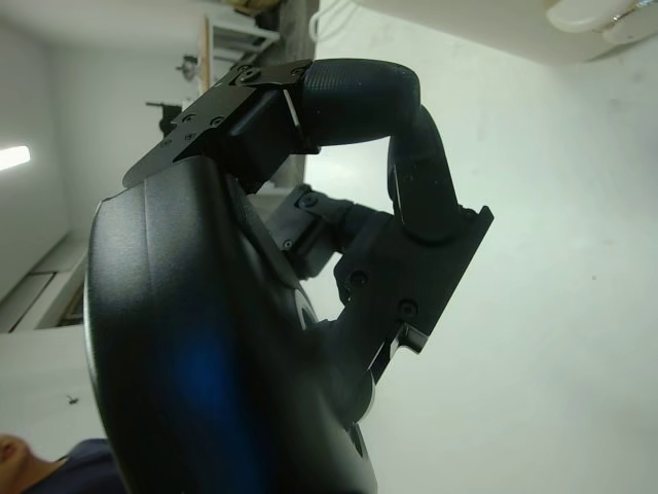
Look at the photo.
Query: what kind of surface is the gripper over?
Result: a plain white surface
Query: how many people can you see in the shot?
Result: There's one person, partly visible at the edge.
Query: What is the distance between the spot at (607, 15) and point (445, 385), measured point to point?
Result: 31.1 cm.
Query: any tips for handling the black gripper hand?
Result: keep fingers clear of its joints
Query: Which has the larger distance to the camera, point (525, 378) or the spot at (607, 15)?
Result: Point (525, 378).
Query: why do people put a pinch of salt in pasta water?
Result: It seasons the pasta as it cooks.
